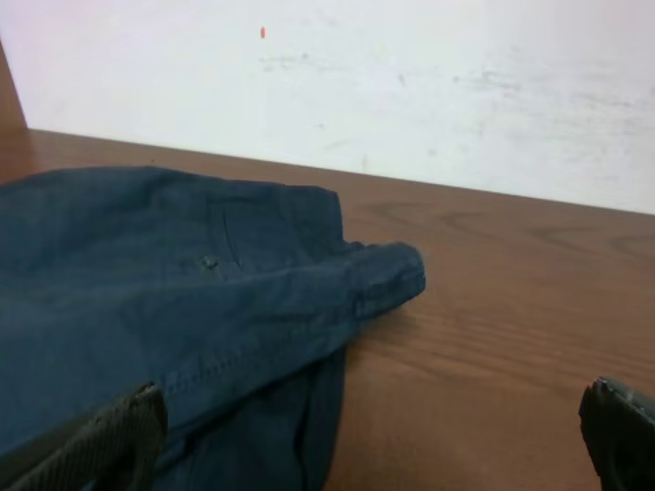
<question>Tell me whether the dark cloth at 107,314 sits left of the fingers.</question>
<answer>Yes</answer>
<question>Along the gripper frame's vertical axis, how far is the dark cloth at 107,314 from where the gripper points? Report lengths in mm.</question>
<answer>Move 43 millimeters down.</answer>
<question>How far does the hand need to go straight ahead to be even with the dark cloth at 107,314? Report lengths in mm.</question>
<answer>Something like 94 millimeters.</answer>
